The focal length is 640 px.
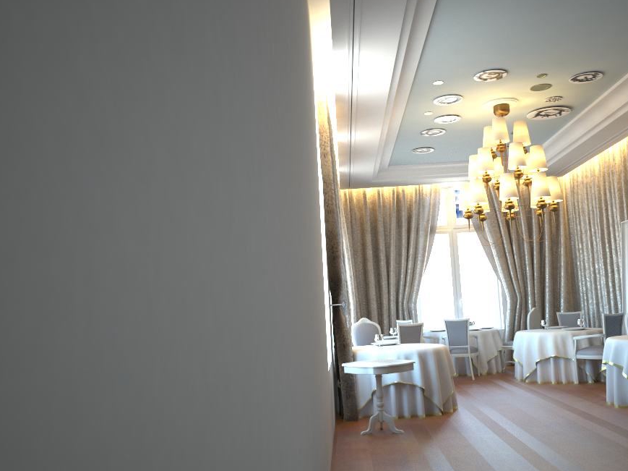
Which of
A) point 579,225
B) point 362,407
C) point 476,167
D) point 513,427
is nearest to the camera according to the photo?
point 513,427

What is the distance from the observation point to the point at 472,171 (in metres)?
9.59

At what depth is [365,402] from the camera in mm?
8126

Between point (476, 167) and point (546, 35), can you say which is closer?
point (546, 35)

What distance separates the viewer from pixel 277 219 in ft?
7.07

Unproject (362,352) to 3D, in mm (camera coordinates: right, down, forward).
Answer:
(622, 1503, 8232)

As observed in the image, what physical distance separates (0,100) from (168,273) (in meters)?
0.39

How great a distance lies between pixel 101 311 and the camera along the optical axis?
0.56m

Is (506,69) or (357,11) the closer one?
(357,11)

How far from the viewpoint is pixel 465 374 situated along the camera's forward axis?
1239 cm

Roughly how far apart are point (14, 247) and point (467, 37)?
734 centimetres

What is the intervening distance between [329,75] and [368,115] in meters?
0.78

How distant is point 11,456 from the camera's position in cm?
40

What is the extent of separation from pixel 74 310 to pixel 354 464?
5620mm

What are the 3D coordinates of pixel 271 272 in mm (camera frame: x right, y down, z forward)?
(-125, 108, 1880)

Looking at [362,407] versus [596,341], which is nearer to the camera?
[362,407]

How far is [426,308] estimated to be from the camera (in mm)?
20890

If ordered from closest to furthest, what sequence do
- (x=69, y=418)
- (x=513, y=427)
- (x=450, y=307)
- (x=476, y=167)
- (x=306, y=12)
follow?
1. (x=69, y=418)
2. (x=306, y=12)
3. (x=513, y=427)
4. (x=476, y=167)
5. (x=450, y=307)

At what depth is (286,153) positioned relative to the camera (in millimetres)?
2667

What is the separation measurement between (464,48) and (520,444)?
14.4ft

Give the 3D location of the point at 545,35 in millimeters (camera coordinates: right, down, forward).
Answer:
(2607, -2249, 7196)

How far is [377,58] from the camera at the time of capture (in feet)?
22.8

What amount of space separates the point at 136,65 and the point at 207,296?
410 mm
